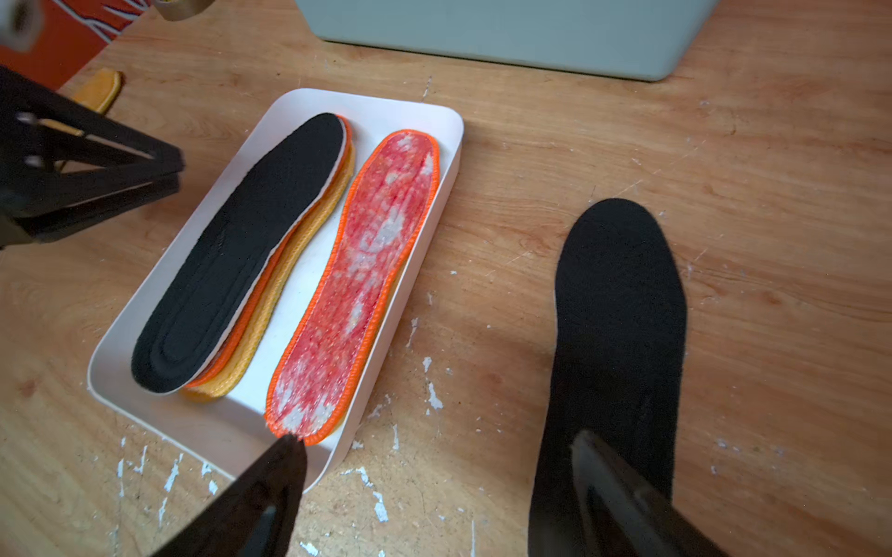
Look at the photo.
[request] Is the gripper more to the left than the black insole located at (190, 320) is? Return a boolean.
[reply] false
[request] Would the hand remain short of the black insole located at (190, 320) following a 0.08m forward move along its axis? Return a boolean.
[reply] true
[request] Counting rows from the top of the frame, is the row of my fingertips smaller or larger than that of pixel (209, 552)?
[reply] smaller
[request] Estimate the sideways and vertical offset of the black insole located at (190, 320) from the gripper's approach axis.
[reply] left by 0.178m / down by 0.042m
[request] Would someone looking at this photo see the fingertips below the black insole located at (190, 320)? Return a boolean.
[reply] true
